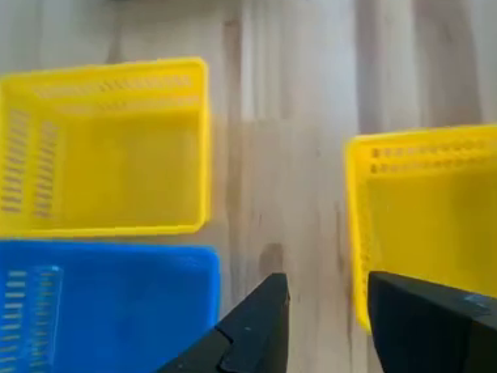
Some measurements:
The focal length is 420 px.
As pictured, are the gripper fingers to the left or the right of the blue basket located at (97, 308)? right
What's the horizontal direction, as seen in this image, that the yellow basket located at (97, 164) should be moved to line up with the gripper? right
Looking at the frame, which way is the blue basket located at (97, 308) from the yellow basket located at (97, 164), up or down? down
